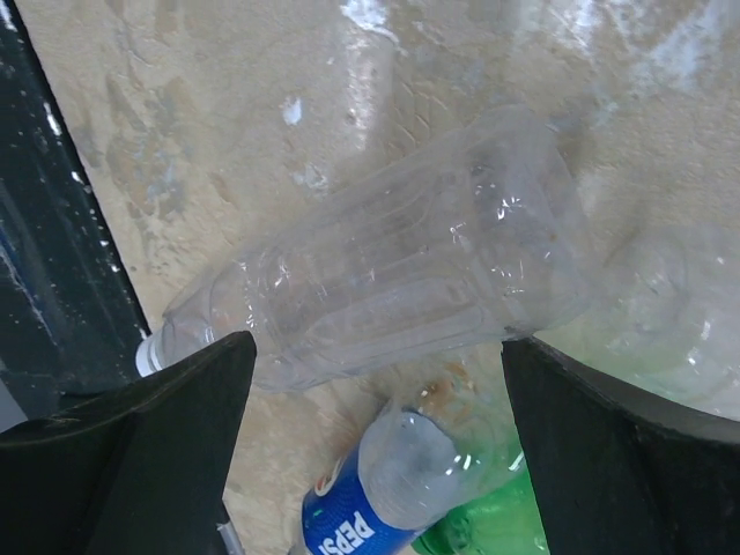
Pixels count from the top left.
Operator: If I tell you to grab whichever is farther right in the image, which do you take, the white cap at (147, 363) or the bottle at (414, 257)?
Robot: The bottle
Operator: If a sideways scanning beam hits the bottle at (414, 257) after the white cap at (147, 363), is it travelling toward the left or right?
Robot: Right
